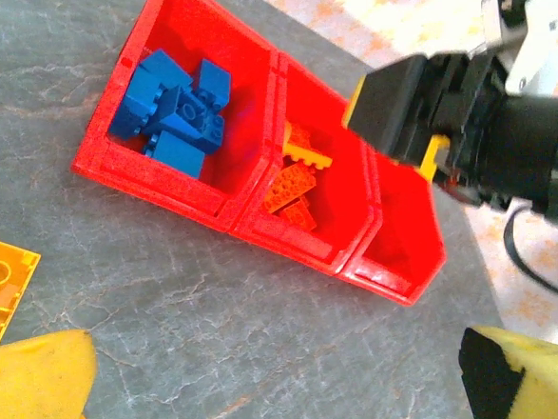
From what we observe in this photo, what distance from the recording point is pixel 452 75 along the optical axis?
0.655ft

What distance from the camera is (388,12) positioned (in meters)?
0.64

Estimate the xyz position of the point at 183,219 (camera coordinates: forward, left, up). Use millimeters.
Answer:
(306, 78, -8)

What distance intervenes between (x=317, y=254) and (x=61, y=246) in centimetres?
20.4

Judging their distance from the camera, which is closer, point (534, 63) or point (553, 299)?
point (534, 63)

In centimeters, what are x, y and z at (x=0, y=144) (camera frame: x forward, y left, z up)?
(23.7, 18.2, 4.2)

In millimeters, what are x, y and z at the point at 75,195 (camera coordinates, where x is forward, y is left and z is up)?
(256, 142, 10)

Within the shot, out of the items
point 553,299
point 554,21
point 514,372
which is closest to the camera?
point 514,372

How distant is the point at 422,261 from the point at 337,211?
123mm

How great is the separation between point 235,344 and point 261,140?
6.27 inches

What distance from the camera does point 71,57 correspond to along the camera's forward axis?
0.975 ft

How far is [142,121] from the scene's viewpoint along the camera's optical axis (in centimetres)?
28.1

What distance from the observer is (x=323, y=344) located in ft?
1.15

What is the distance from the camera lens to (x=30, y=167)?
24.4cm

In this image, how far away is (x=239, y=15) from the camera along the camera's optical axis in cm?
48.3

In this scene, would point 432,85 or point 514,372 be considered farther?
point 432,85

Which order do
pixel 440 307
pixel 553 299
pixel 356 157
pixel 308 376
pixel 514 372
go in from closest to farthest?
pixel 514 372 < pixel 308 376 < pixel 356 157 < pixel 440 307 < pixel 553 299

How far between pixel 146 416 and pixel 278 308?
0.451ft

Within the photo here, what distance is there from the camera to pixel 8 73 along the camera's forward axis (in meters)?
0.26

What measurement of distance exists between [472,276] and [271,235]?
46.1cm

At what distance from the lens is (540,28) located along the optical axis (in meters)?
0.20

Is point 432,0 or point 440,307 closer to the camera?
point 440,307

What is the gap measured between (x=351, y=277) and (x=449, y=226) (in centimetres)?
35.8
